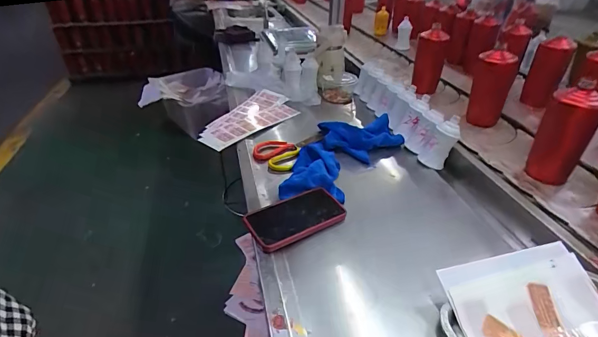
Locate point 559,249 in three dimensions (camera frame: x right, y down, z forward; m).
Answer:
(0.388, 0.120, 0.502)

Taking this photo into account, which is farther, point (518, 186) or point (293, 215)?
point (518, 186)

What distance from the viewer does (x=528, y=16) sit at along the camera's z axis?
1518 mm

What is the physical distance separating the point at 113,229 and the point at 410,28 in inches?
67.30

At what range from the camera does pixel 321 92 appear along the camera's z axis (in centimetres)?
112.3

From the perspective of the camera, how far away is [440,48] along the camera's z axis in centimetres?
103.1

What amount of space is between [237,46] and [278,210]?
1128 mm

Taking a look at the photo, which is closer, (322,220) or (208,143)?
(322,220)

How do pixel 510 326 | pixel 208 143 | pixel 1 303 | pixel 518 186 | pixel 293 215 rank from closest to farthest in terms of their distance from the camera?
pixel 1 303 → pixel 510 326 → pixel 293 215 → pixel 518 186 → pixel 208 143

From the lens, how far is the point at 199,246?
1.54 m

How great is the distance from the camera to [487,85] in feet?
2.81

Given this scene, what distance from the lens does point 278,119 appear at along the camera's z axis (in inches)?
36.74

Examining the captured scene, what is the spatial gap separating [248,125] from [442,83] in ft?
2.31

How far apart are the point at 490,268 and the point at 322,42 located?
837 millimetres

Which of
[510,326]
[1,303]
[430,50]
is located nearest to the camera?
[1,303]

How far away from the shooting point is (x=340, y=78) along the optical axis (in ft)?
3.46

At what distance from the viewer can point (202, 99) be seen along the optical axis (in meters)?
2.08

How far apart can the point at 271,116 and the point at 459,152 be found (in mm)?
491

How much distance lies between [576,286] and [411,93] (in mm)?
600

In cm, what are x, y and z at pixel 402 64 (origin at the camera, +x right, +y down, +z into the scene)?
(42.5, -43.1, 140.7)

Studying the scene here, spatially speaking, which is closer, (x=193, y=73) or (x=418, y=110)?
(x=418, y=110)

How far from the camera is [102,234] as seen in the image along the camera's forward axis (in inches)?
66.01

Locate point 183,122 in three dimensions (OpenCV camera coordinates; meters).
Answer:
(-0.726, -0.287, 2.157)
